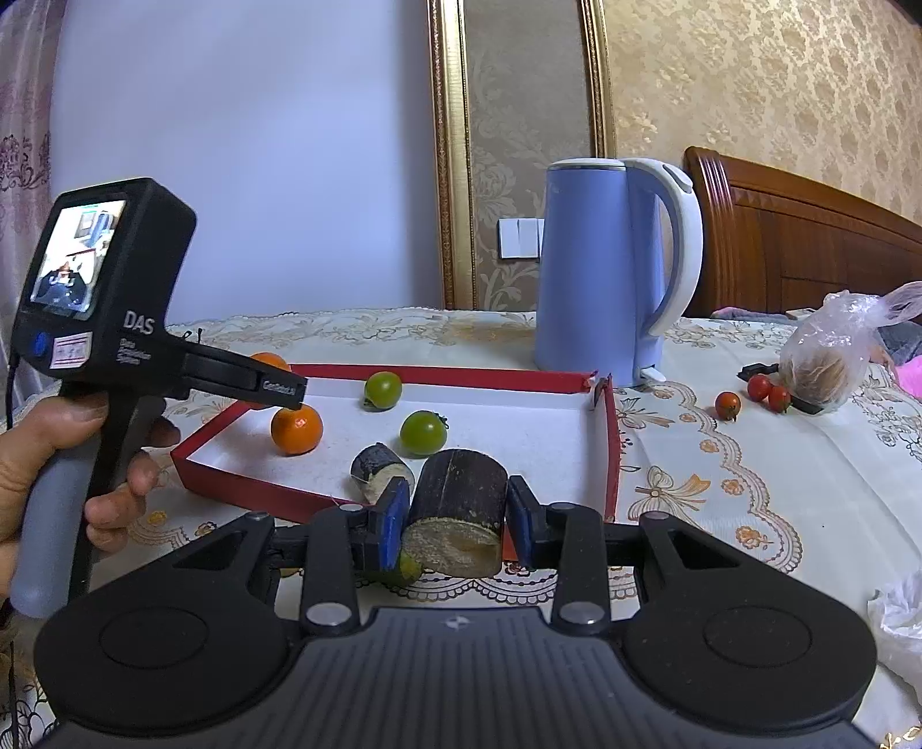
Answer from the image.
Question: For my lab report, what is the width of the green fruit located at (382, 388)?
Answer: Around 34 mm, I'd say.

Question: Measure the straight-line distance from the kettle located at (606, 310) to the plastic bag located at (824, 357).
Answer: Around 233 mm, point to point.

